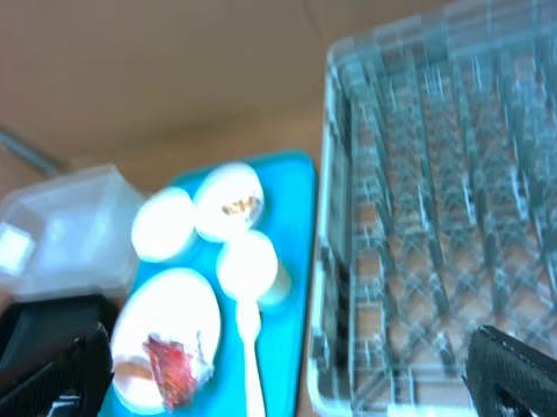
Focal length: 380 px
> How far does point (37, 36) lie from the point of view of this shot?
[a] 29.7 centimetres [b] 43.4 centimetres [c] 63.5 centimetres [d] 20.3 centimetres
c
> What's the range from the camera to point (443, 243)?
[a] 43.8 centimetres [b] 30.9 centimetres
a
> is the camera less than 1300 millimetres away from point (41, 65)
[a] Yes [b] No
a
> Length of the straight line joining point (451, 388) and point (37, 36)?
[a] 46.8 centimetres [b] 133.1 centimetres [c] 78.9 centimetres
c
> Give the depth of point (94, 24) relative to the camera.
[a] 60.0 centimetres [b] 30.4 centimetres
a
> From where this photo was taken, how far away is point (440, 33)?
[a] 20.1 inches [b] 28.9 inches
a
